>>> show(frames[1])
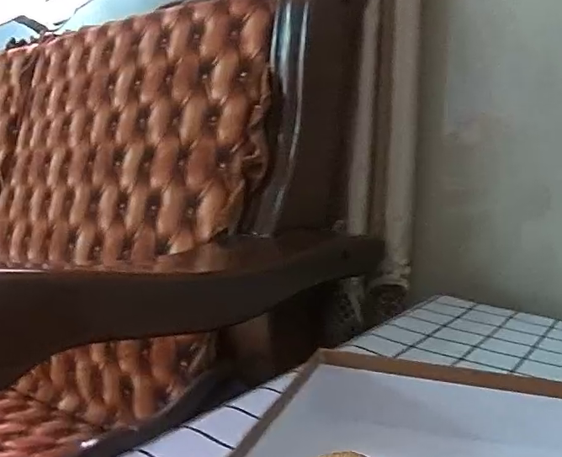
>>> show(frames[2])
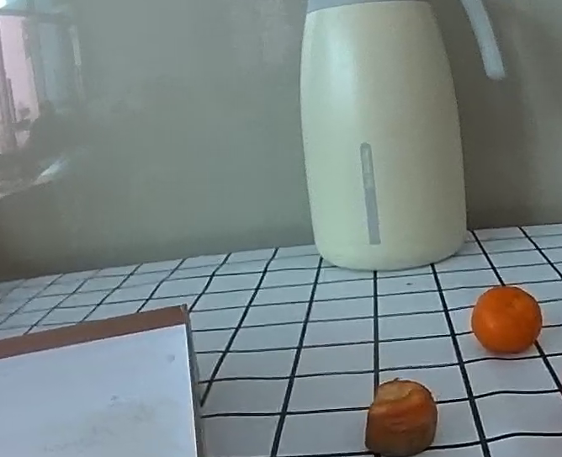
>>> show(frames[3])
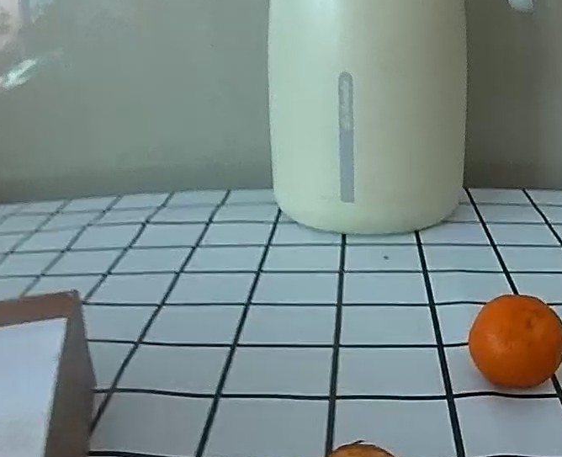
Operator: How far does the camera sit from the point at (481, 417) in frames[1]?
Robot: Close to 350 mm.
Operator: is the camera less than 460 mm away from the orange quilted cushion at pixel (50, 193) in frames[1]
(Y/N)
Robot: N
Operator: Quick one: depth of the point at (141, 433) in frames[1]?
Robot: It's roughly 521 mm from the lens.
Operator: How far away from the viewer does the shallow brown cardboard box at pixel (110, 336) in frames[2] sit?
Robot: It's about 335 mm away.
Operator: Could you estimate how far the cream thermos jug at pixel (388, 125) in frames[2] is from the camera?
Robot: I'd estimate 475 mm.
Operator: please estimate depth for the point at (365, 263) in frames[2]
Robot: 501 mm or so.
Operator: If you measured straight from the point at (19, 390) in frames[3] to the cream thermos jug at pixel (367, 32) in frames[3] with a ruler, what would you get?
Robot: That's roughly 268 mm.
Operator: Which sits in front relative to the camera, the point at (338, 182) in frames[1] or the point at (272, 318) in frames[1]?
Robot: The point at (272, 318) in frames[1] is nearer the lens.
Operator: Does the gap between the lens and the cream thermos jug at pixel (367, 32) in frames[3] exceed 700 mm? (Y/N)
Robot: N
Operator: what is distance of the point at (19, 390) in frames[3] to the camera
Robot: The depth is 235 mm.
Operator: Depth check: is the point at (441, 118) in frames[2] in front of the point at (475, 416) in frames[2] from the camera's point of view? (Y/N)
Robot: N
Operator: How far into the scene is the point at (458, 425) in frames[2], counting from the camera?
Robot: Roughly 270 mm.
